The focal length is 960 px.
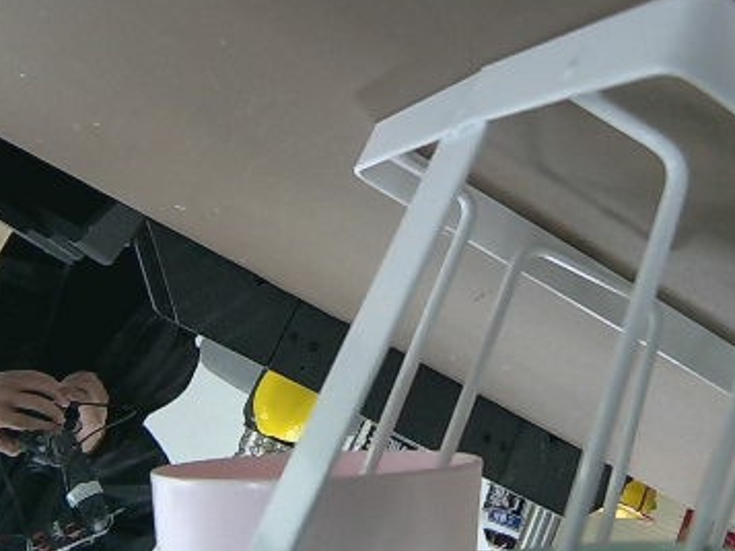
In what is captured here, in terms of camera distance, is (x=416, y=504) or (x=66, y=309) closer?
(x=416, y=504)

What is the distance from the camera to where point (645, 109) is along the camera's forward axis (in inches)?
6.80

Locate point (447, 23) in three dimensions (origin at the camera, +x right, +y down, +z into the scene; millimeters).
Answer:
(15, -48, 177)

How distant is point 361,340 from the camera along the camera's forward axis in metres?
0.191

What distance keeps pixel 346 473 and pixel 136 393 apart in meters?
1.492

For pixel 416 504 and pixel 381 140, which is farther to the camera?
pixel 381 140

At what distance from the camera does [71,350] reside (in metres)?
1.589

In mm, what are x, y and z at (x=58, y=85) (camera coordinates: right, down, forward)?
(-116, -72, 361)

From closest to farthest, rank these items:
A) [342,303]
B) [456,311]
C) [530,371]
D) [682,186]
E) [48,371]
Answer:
[682,186]
[456,311]
[530,371]
[342,303]
[48,371]

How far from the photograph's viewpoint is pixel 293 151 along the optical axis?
305 mm

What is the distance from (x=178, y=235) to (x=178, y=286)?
0.101 ft

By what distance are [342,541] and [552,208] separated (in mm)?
101

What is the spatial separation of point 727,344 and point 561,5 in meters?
0.166

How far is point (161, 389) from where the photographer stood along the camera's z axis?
65.71 inches

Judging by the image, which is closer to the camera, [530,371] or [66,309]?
[530,371]

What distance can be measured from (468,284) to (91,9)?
175 millimetres

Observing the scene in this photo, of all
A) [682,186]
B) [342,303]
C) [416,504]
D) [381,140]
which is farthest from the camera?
[342,303]

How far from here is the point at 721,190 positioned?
19.0cm

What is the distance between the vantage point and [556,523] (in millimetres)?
752

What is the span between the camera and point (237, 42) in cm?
23.6

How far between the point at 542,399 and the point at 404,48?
0.382m

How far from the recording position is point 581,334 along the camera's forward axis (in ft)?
1.186

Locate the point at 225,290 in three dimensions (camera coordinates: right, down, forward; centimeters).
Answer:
(-8.6, 0.9, 59.1)
